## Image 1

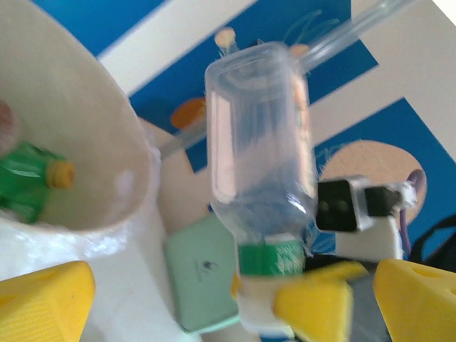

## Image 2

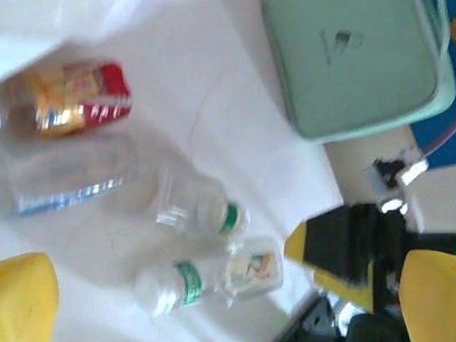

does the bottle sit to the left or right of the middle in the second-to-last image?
left
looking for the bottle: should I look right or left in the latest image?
left
